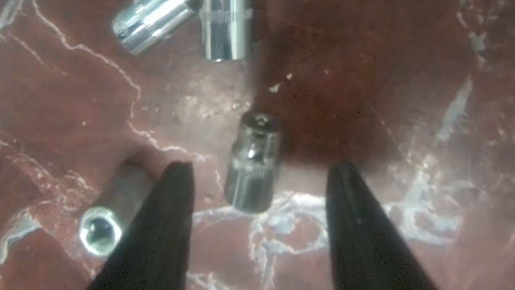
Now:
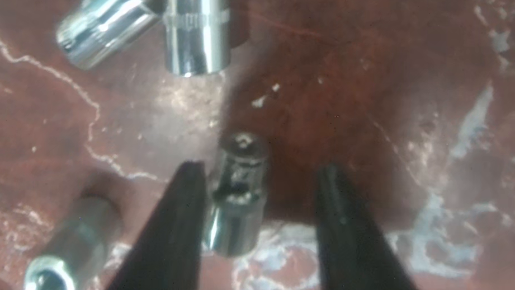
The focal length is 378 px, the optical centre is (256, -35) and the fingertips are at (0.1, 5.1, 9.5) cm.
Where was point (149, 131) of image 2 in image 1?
[181, 111]
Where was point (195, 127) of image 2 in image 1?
[220, 108]
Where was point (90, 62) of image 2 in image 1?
[138, 48]
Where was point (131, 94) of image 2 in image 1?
[167, 78]
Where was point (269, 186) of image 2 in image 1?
[282, 160]
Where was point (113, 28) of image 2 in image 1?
[158, 21]
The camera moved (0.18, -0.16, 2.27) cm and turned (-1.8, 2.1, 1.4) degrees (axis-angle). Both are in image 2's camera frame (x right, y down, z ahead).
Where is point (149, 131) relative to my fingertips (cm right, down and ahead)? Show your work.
Match in image 1: (181, 111)
Lens distortion: small
With the camera's turn undone = (181, 111) rotated by (1.8, -2.1, -1.4) degrees = (171, 101)
Shift in y = 101 - 131 = -30 px
Pixels from centre = 101 - (-35) = 136 px
Depth = (focal length * move down - pixels from centre * move ahead) / shift = (378 * (-0.16) - 136 * 2.27) / (-30) = (-60.48 - 308.72) / (-30) = -369.2 / (-30) = 12.3 cm
Right of the camera: about -3.5 cm
Down from the camera: about 5.1 cm
From the fingertips = (right, down, depth) - fingertips = (-3.5, 5.1, 12.3) - (0.1, 5.1, 9.5) = (-3.6, 0.0, 2.8) cm
Between the fingers? no
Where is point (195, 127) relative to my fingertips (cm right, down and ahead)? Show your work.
Match in image 1: (220, 108)
Lens distortion: small
With the camera's turn undone = (220, 108) rotated by (1.8, -2.1, -1.4) degrees = (210, 96)
Shift in y = 96 - 127 = -31 px
Pixels from centre = 96 - (-35) = 131 px
Depth = (focal length * move down - pixels from centre * move ahead) / shift = (378 * (-0.16) - 131 * 2.27) / (-31) = (-60.48 - 297.37) / (-31) = -357.85 / (-31) = 11.5 cm
Right of the camera: about -1.9 cm
Down from the camera: about 4.6 cm
From the fingertips = (right, down, depth) - fingertips = (-1.9, 4.6, 11.5) - (0.1, 5.1, 9.5) = (-2.0, -0.5, 2.0) cm
Between the fingers? no
